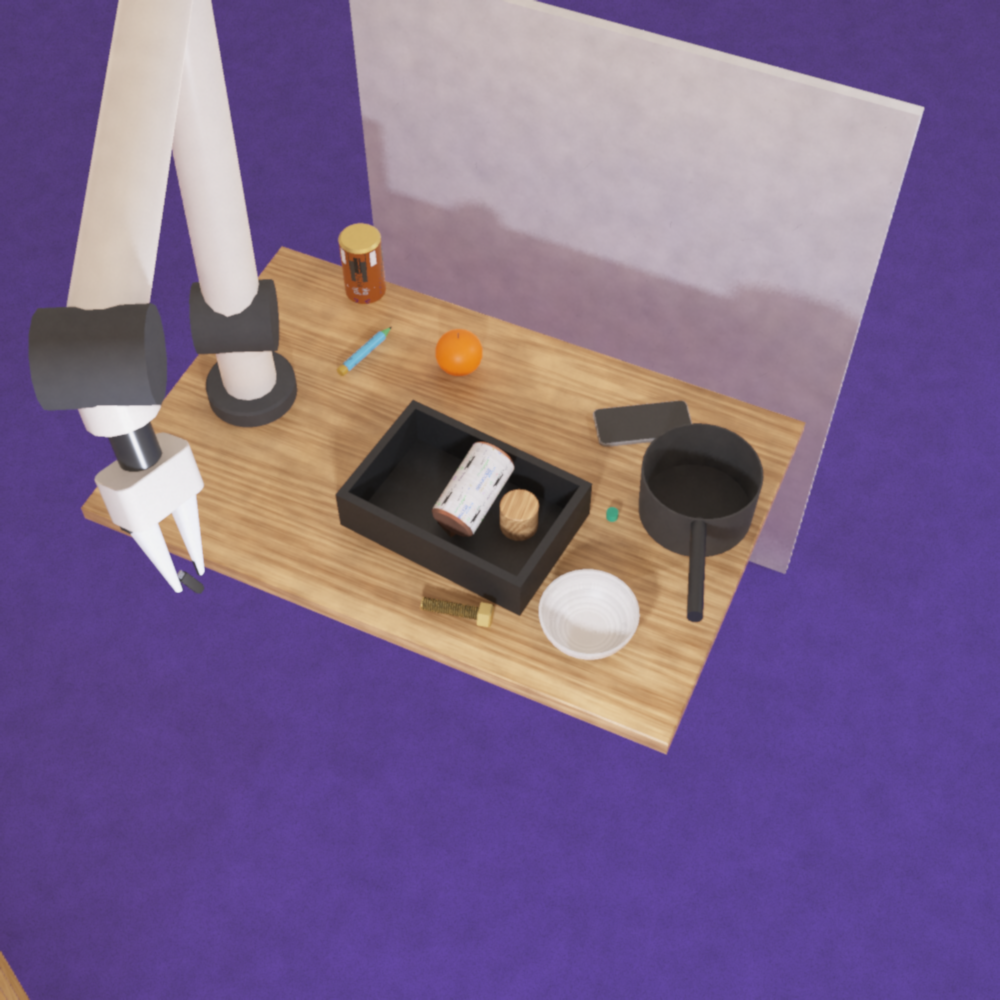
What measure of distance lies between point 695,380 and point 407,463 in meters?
0.776

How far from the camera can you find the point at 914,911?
2587 mm

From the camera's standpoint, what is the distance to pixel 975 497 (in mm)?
3124

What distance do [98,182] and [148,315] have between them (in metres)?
0.176

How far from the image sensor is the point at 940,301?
3466 mm

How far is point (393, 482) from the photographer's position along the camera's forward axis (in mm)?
2076

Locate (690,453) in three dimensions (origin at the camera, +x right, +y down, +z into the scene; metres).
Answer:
(0.279, -0.068, 2.070)

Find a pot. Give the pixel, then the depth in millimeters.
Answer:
(700, 488), 2065 millimeters

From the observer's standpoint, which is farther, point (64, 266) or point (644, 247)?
point (64, 266)

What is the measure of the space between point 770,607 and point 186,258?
170.4cm

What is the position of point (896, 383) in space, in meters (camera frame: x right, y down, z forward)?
(0.930, -0.273, 3.315)

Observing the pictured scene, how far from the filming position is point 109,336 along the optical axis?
1.380m

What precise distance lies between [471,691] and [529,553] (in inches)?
35.88

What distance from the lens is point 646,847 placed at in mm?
2661

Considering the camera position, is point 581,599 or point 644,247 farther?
point 644,247

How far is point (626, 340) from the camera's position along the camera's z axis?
265.8 cm

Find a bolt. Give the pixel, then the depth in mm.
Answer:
[460,610], 1925 mm

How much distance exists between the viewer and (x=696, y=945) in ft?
8.377

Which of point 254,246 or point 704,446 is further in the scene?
point 254,246
